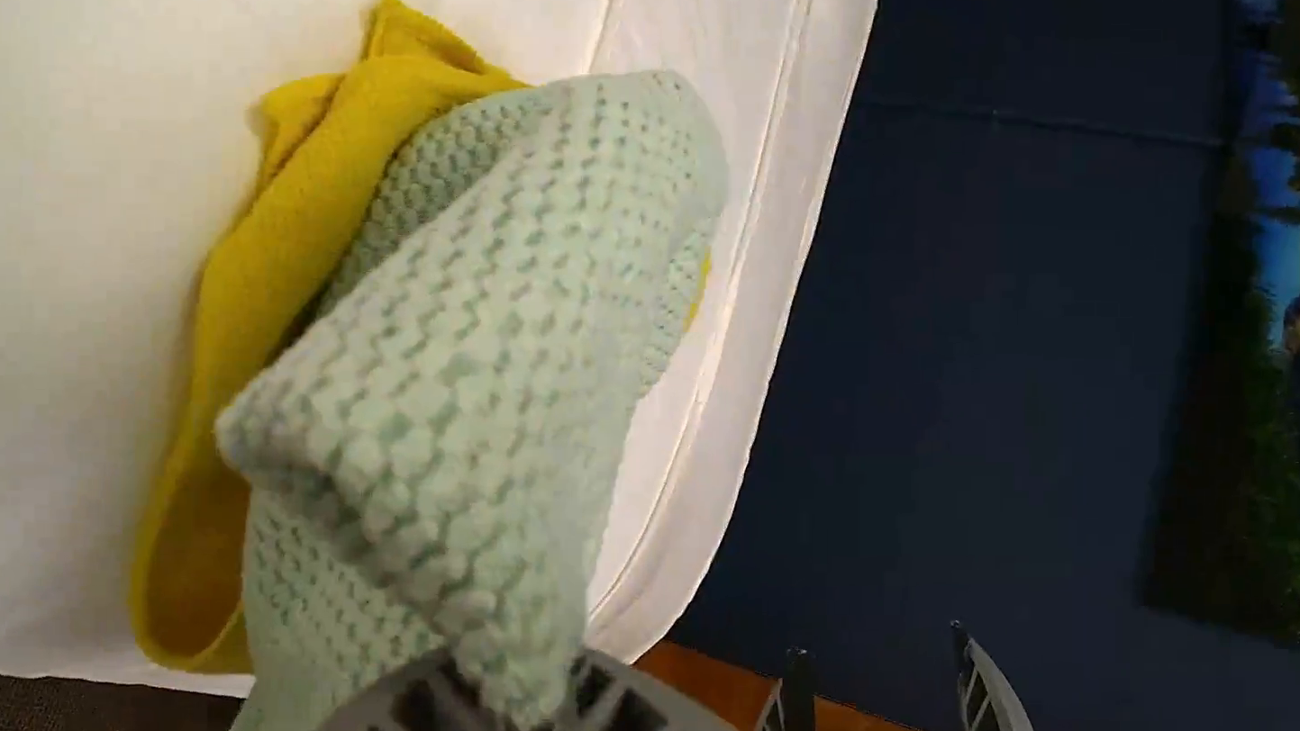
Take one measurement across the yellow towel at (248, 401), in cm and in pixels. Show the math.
Real size ~ 14.5 cm
Opposite edges: (137, 638), (428, 17)
Size in pixels = sqrt((428 - 137)**2 + (638 - 17)**2) = 686 px
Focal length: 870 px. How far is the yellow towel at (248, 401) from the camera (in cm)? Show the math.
Depth = focal length * real size / size in pixels = 870 * 14.5 / 686 = 18.4 cm
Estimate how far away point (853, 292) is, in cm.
138.7
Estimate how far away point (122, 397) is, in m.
0.152
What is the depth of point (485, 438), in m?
0.113
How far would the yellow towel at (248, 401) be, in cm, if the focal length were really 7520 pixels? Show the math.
Depth = focal length * real size / size in pixels = 7520 * 14.5 / 686 = 159.0 cm
